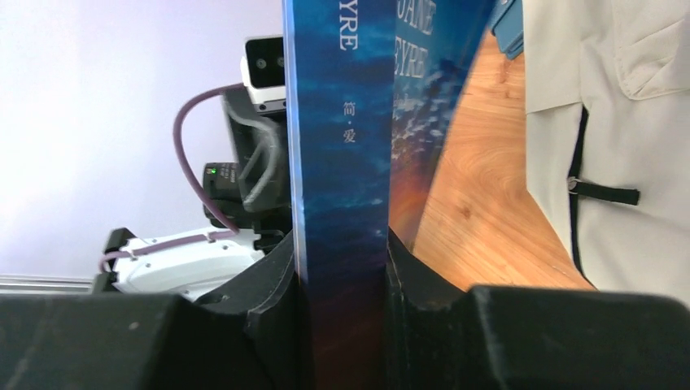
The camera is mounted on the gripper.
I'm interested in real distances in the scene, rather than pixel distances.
Please estimate how far the spot at pixel (268, 176) lies from the spot at pixel (562, 253). Answer in a sentence.
In the real scene, the spot at pixel (268, 176) and the spot at pixel (562, 253) are separated by 260 mm, point to point.
Say which is more distant from the camera: the spot at pixel (662, 203) or the spot at pixel (562, 253). Answer in a sentence.
Between the spot at pixel (662, 203) and the spot at pixel (562, 253), the more distant from the lens is the spot at pixel (562, 253).
So how far is the spot at pixel (659, 149) from the spot at pixel (465, 257)? Answer in a sentence.
The distance from the spot at pixel (659, 149) to the spot at pixel (465, 257) is 216 mm.
Could you estimate how far the spot at pixel (32, 177) is from the camera? Answer in a sentence.
The spot at pixel (32, 177) has a depth from the camera of 625 mm.
Which is farther away in this picture, the spot at pixel (238, 208) or the spot at pixel (659, 149)? Answer in a sentence.
Between the spot at pixel (238, 208) and the spot at pixel (659, 149), the greater distance from the camera belongs to the spot at pixel (238, 208).
Need depth of the spot at pixel (465, 257) from the camera. Answer in a sentence.
Seen from the camera, the spot at pixel (465, 257) lies at a depth of 408 mm.
The spot at pixel (268, 176) is how far from the camera? Answer in a sentence.
In camera coordinates, the spot at pixel (268, 176) has a depth of 209 mm.
